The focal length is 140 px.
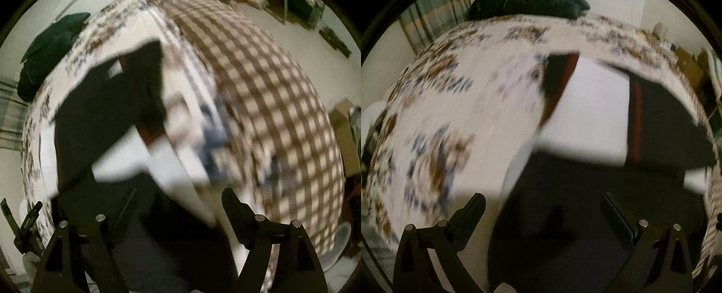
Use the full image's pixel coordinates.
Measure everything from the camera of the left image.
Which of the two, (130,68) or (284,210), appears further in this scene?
(130,68)

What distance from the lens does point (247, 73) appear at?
0.179 metres

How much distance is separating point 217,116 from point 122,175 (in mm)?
183

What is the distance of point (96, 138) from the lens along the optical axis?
25.0 centimetres

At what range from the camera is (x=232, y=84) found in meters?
0.186

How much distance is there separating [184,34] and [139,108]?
19.2cm

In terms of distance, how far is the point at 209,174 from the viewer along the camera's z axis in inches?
7.37

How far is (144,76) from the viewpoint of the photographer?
226 mm

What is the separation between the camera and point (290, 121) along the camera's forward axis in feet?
0.509

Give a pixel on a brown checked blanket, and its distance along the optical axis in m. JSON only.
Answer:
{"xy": [259, 101], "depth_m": 0.173}

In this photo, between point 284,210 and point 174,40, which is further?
point 174,40

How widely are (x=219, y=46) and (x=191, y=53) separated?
0.056 meters

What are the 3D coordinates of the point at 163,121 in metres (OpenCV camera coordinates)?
(-0.024, -0.047, 0.212)

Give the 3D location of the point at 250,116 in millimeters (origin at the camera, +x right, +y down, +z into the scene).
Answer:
(101, -51, 176)

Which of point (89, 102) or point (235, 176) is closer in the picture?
point (235, 176)

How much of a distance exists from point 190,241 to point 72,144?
34.3 centimetres

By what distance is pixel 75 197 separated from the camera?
0.268 m

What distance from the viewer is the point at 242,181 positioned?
0.173 m
